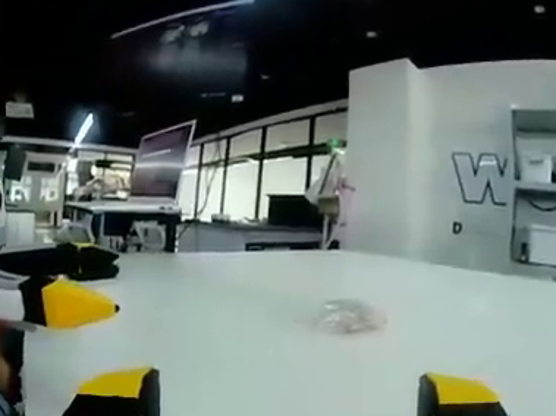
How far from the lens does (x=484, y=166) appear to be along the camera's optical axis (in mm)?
2660

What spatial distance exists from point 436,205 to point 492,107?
132.7 centimetres

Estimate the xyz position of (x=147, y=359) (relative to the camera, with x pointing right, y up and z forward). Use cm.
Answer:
(-11.3, -12.8, 22.4)

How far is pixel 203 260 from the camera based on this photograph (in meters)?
0.820

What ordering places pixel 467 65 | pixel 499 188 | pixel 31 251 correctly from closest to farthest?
pixel 31 251, pixel 499 188, pixel 467 65

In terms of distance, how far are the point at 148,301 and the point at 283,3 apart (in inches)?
138.51

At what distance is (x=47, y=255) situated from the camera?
0.239m

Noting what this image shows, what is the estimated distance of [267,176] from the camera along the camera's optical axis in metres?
4.840

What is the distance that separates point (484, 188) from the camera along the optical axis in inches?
103.59

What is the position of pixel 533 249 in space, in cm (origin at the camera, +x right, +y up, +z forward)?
(222.3, -30.9, 199.4)

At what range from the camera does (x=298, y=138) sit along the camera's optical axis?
4588mm

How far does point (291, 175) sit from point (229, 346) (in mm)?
4344

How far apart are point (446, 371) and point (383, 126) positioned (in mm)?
3562

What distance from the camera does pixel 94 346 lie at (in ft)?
0.740

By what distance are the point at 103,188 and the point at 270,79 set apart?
118.26 inches

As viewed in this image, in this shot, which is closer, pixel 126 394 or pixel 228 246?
pixel 126 394

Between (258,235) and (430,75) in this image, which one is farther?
(430,75)

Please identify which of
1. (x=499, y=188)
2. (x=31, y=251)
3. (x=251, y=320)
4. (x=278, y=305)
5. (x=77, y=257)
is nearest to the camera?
(x=31, y=251)

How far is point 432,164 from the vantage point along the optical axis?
3058 mm

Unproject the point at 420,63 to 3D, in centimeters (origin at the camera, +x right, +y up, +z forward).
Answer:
(179.0, 187.6, 333.3)

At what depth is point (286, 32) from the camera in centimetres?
337.4

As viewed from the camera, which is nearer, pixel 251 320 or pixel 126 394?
pixel 126 394

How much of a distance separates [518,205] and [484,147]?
2.496 ft
